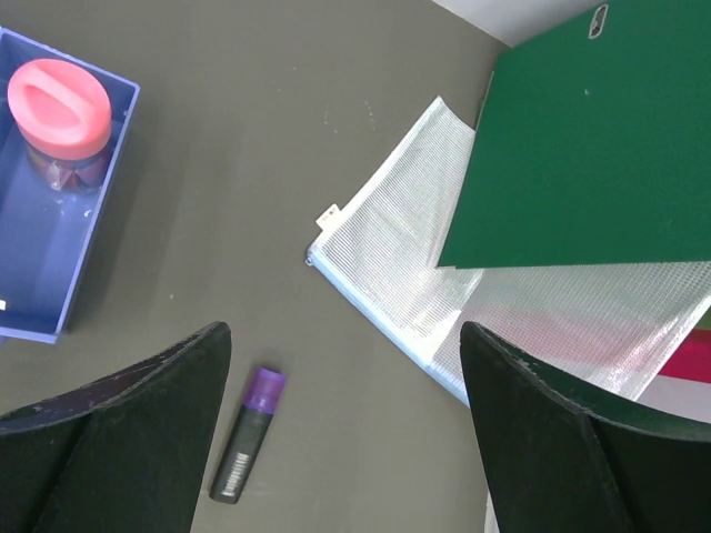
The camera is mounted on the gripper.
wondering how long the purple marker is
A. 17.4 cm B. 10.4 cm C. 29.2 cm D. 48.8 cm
B. 10.4 cm
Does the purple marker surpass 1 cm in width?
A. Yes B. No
A. Yes
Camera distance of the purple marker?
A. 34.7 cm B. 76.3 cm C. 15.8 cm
A. 34.7 cm
